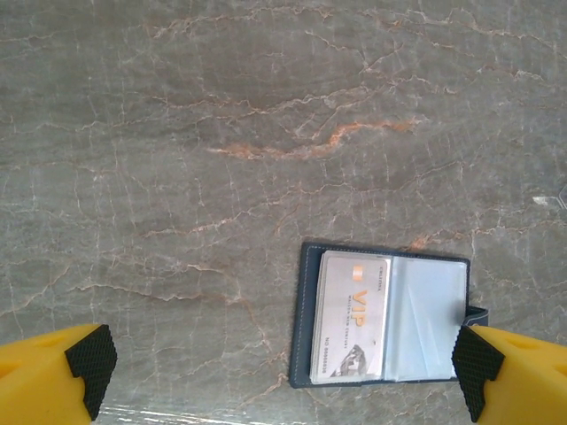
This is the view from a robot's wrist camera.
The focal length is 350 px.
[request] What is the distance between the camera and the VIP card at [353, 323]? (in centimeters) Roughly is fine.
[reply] 26
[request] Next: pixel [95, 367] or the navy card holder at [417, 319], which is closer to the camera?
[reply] pixel [95, 367]
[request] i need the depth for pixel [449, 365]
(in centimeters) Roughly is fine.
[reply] 29
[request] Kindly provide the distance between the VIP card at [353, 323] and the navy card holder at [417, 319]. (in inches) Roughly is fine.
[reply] 2
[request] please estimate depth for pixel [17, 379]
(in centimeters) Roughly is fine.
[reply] 6
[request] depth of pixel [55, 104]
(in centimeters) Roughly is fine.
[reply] 21
